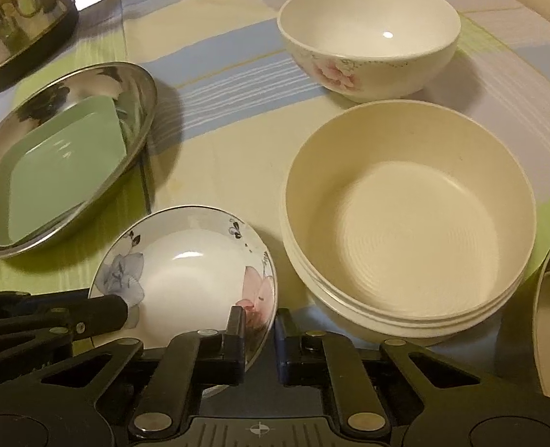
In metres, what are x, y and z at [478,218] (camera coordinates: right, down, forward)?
(0.116, -0.003, 0.184)

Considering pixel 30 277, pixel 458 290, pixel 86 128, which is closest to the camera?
pixel 458 290

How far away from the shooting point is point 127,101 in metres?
0.274

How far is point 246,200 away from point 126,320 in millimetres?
100

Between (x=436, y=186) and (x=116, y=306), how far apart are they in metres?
0.189

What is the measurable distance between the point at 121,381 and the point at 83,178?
0.230 m

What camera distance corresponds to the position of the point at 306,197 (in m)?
0.177

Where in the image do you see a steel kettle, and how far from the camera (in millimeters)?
(1, 14), 324 millimeters

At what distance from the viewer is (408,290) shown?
0.173 meters

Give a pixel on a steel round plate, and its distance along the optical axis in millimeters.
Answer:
(135, 87), 270 millimeters

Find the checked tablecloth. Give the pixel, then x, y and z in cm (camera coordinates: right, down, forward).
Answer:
[210, 126], at (-4.7, -7.2, 26.0)

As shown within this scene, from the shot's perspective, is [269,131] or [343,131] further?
[269,131]

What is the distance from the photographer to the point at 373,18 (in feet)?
0.783

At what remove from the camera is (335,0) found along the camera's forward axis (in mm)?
240

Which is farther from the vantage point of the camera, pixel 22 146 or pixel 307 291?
pixel 22 146

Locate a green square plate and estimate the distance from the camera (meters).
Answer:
[60, 170], 0.267 meters

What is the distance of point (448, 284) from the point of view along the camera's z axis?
0.169m

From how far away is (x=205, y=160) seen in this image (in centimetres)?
24.3

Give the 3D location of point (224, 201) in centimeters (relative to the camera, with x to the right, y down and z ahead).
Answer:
(-3.1, -1.3, 22.2)

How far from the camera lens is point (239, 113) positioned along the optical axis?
0.262 metres

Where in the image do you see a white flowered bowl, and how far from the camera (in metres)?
[366, 34], 0.241 metres

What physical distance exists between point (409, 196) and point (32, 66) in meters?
0.517
